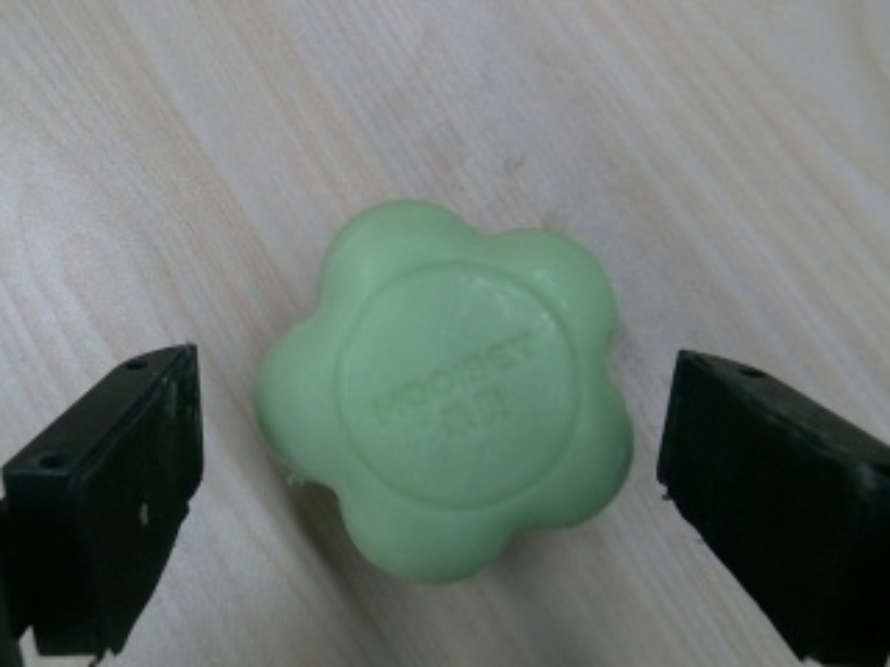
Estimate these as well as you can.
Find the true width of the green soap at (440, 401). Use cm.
6.1 centimetres
